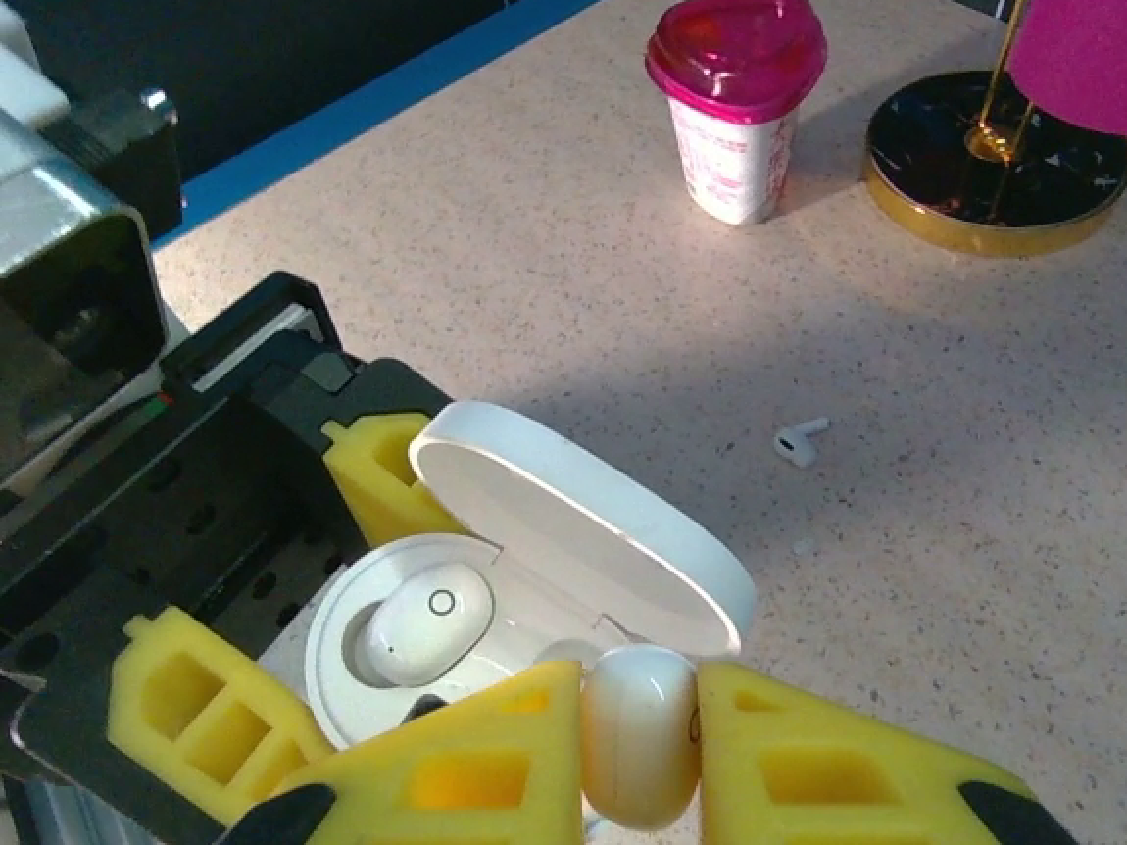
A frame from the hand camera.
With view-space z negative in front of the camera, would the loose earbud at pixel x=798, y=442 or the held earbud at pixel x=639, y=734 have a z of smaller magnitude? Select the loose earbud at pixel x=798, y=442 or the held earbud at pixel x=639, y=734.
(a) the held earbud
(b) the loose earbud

(a)

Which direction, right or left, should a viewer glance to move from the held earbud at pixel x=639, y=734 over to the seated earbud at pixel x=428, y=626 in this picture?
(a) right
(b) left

(b)

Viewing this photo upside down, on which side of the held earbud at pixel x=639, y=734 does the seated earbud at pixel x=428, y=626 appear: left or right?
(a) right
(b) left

(a)

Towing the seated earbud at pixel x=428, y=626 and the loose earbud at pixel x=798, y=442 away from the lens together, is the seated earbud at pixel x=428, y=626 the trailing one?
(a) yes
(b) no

(a)

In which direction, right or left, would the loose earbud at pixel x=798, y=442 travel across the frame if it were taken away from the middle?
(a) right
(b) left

(a)

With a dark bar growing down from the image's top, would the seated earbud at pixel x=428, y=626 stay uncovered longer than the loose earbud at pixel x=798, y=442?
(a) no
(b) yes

(b)

